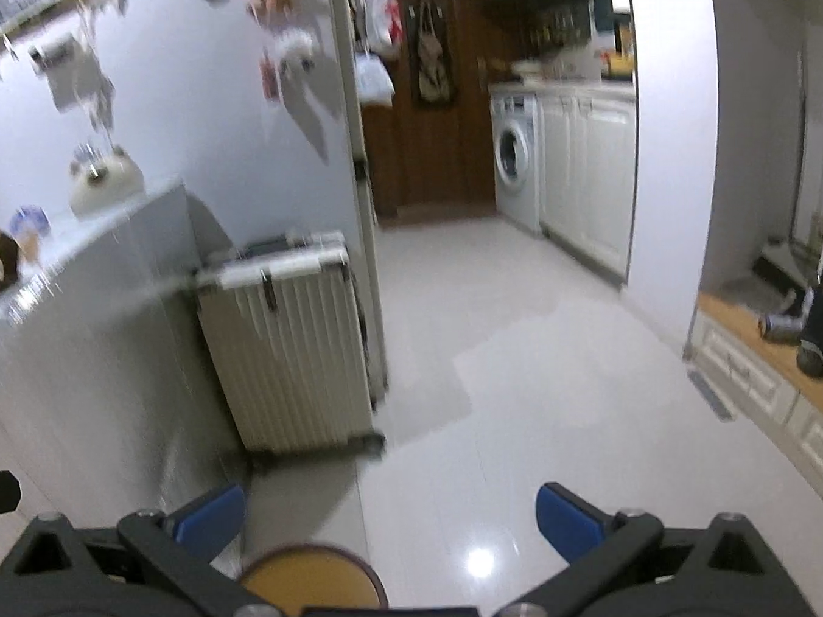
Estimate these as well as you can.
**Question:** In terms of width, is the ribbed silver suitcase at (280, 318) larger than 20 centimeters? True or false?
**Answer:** true

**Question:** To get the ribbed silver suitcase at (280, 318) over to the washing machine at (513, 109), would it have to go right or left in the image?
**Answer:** right

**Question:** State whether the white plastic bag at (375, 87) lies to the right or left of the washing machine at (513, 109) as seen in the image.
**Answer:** left

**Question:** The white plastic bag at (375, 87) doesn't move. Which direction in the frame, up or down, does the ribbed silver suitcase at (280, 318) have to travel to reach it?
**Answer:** up

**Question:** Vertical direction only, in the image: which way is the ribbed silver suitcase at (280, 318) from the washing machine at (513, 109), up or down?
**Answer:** down

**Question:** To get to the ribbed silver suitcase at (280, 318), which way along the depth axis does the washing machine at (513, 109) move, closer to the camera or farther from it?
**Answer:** closer

